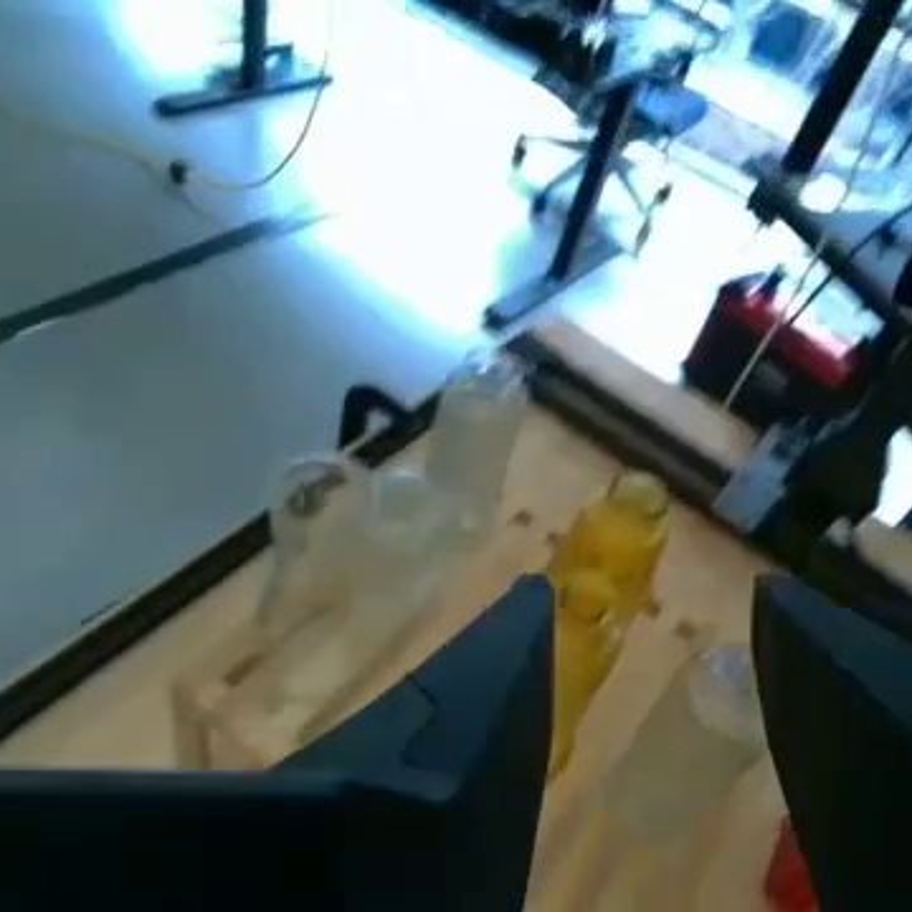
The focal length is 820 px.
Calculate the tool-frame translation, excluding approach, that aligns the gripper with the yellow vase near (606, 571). In the tool frame, pointing the fingers straight at the yellow vase near (606, 571) calls for a shift of 0.7 cm to the right and 16.0 cm down.
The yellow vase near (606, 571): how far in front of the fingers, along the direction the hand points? The axial distance from the jaws to the yellow vase near (606, 571) is 31.9 cm.
